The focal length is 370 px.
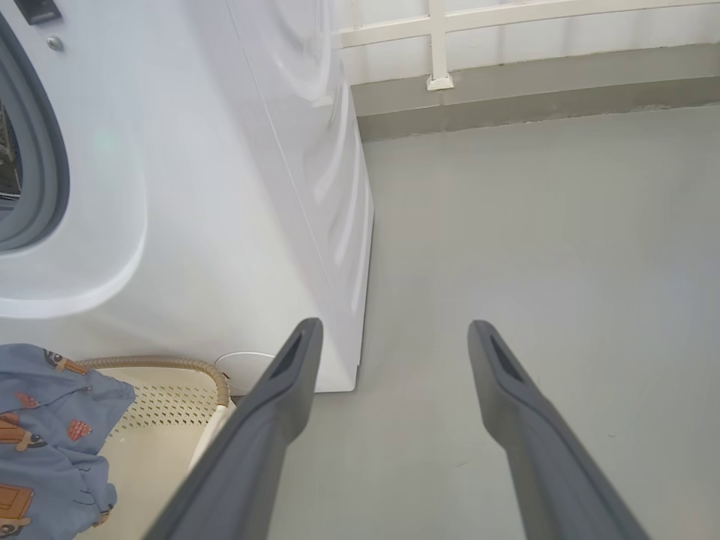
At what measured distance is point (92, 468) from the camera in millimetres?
319

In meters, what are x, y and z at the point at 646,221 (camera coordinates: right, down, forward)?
(0.478, -0.081, 0.572)

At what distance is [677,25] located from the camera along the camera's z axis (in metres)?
0.857

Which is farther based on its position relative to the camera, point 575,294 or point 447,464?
point 575,294

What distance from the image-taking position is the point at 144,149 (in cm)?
24.4

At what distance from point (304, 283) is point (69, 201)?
0.202m

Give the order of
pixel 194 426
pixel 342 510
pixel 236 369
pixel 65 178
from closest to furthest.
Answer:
pixel 65 178 → pixel 342 510 → pixel 236 369 → pixel 194 426

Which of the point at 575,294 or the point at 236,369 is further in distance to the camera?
the point at 575,294

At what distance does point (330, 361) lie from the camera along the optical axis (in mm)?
415

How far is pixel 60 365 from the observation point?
1.124ft

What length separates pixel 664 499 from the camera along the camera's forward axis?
1.075 ft

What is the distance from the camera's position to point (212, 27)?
0.203 metres

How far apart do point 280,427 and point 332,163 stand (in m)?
0.395

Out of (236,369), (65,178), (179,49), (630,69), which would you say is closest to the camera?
(179,49)

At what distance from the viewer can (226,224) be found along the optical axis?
28.4cm

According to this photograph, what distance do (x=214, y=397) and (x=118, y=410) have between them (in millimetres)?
100

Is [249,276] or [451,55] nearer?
[249,276]

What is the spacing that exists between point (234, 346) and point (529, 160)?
2.252ft

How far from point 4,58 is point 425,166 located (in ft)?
2.346

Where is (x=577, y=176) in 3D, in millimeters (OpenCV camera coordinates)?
(427, -183, 689)

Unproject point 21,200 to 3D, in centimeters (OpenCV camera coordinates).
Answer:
(-27.6, -5.7, 30.4)

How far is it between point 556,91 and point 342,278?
0.731 metres

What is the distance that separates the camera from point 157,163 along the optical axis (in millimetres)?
250
